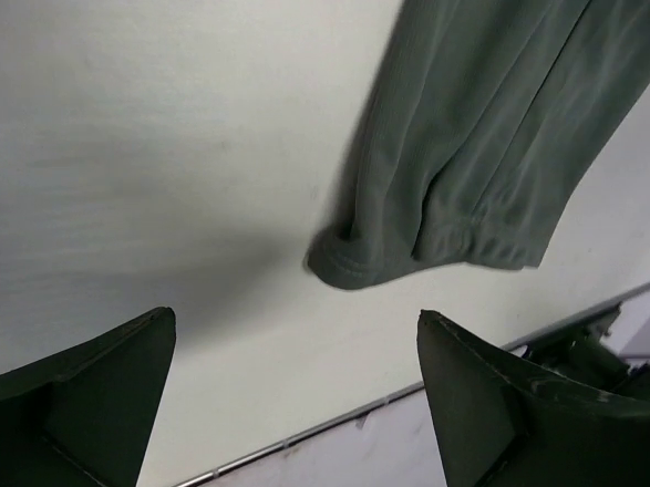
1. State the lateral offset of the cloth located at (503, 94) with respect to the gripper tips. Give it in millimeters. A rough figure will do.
right: 93 mm
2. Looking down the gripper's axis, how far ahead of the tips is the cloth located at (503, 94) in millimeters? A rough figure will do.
106 mm
